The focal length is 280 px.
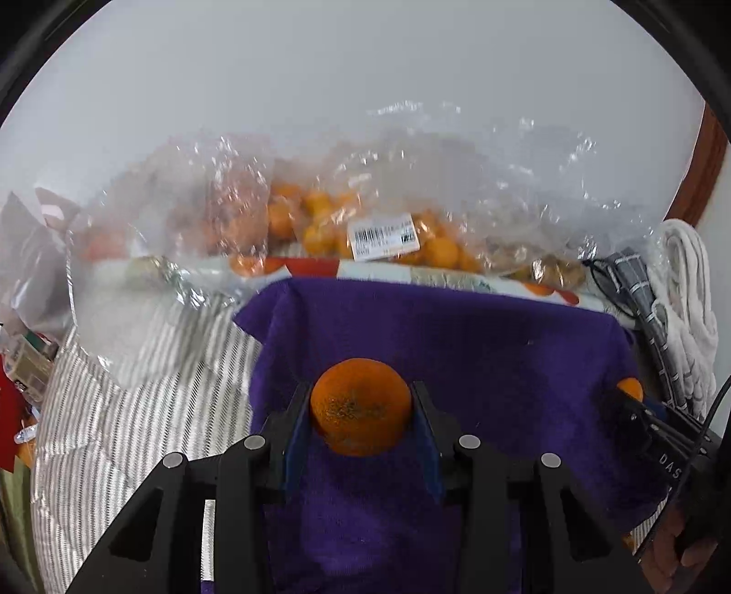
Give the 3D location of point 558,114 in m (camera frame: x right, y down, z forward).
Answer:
(0.195, -0.201, 0.169)

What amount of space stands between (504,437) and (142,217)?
1.078 feet

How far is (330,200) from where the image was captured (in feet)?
0.718

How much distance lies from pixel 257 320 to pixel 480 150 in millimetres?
251

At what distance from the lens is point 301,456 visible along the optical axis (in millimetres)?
82

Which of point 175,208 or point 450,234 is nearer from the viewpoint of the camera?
point 175,208

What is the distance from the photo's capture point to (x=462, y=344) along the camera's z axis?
0.201 m

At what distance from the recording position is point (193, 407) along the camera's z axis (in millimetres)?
157

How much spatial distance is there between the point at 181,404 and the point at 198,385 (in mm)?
19

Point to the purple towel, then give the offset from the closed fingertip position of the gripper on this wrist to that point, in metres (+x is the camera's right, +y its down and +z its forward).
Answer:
[457, 347], offset (0.072, -0.012, 0.069)

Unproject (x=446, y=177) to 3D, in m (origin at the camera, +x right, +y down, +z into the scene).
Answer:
(0.080, -0.131, 0.232)

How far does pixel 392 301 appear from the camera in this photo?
0.189 metres

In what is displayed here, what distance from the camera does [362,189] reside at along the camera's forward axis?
8.44 inches

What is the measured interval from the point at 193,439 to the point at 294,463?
117 millimetres

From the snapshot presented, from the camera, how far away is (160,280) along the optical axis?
182mm

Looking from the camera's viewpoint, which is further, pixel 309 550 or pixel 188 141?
pixel 188 141

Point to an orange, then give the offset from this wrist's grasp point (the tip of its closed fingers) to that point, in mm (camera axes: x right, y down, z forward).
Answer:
(361,406), offset (0, -5, -39)

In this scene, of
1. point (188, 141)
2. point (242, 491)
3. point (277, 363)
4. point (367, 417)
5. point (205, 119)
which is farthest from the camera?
point (205, 119)

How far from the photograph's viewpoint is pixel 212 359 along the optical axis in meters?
0.180
